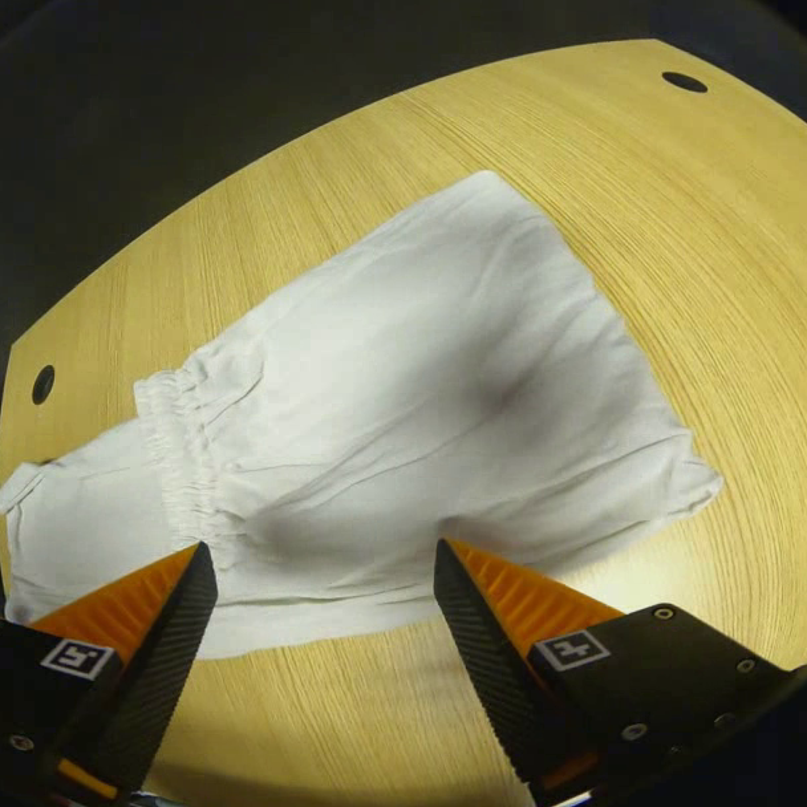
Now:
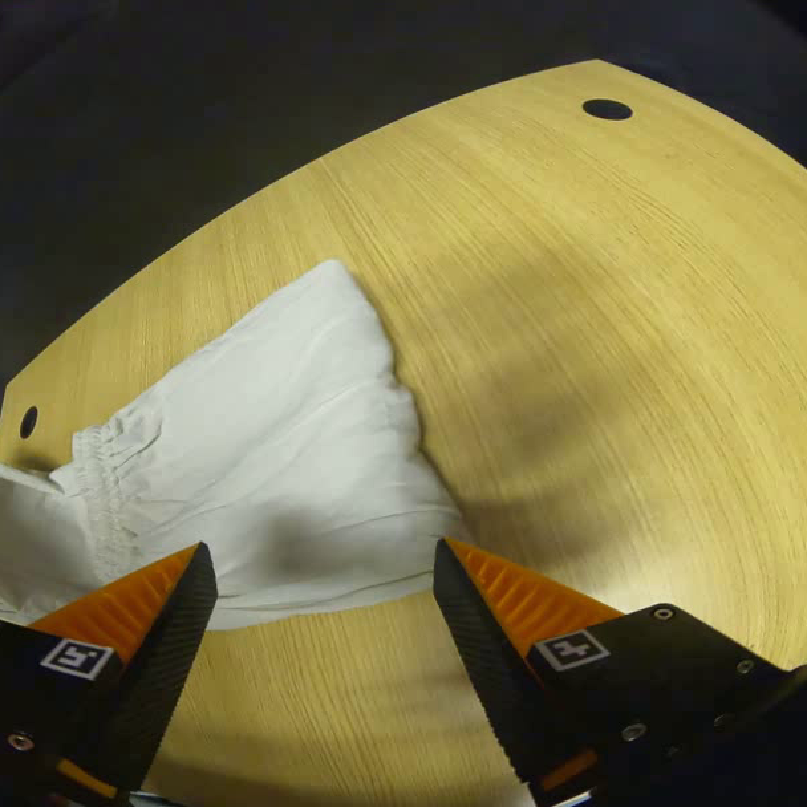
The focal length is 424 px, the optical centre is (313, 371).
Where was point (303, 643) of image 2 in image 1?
hidden
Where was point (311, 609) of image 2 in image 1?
hidden
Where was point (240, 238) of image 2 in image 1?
[324, 162]
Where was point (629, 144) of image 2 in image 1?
[711, 114]
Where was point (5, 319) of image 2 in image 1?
[17, 262]
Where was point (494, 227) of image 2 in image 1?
[625, 166]
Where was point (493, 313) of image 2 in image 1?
[652, 244]
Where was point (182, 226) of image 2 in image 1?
[244, 152]
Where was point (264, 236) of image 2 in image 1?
[358, 160]
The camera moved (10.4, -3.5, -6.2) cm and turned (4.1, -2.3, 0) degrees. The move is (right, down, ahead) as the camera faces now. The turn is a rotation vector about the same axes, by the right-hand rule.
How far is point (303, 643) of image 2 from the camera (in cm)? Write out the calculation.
In image 1: hidden, so can't triangulate
Depth ~ 21.0 cm
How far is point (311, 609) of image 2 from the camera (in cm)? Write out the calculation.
In image 1: hidden, so can't triangulate
Depth ~ 20.8 cm
